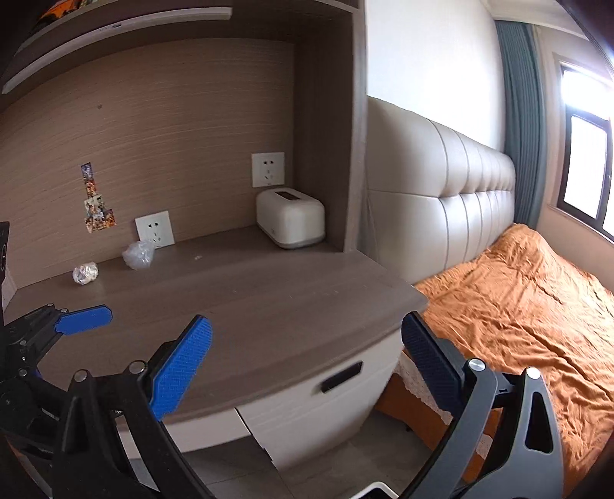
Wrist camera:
Input: How far does the spot at (286, 259) lie from the point of view of this shot (cm)? Return JSON.
Output: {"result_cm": 45.4}
Input: What's the depth to the spot at (198, 428) (cm)? Return JSON.
Output: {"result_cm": 21.6}
Input: Estimate depth: the spot at (445, 372). Give it in cm. Return JSON.
Output: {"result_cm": 6.8}
Input: Please report the distance between the lens and the spot at (294, 455). Give it in cm. Return JSON.
Output: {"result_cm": 48.4}
